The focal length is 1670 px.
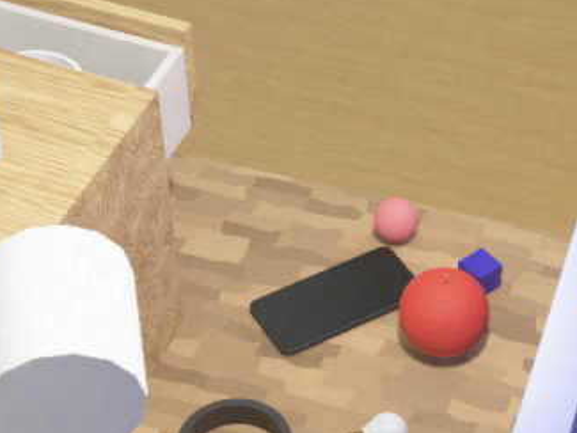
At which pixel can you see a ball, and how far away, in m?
(395,220), 1.465 m

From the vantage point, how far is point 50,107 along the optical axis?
4.078ft

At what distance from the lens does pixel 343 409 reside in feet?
4.451

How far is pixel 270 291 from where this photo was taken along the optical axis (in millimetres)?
1453

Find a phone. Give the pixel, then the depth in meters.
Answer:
[332, 300], 1.432 meters

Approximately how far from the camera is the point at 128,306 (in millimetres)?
787

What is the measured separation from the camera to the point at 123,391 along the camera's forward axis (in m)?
0.762

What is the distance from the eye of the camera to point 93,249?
2.604ft

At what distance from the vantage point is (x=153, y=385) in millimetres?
1381

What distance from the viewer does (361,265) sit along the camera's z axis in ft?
4.796
